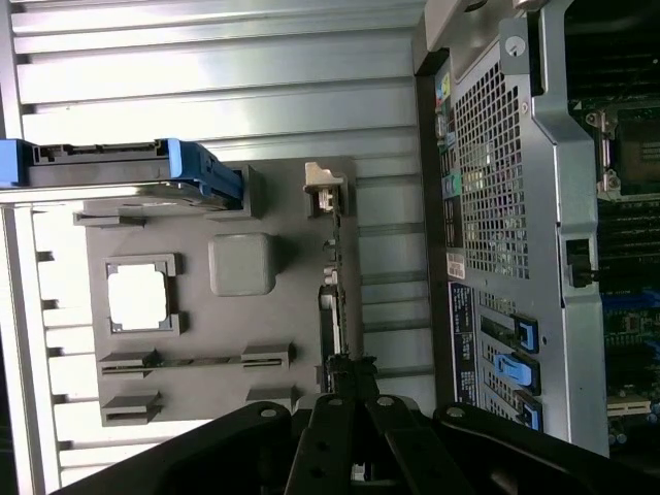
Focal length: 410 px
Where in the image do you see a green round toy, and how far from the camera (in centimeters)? Not in view
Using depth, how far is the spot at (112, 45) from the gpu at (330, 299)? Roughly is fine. Around 28 cm
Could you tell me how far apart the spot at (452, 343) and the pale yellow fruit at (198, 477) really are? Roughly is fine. Pale yellow fruit not found
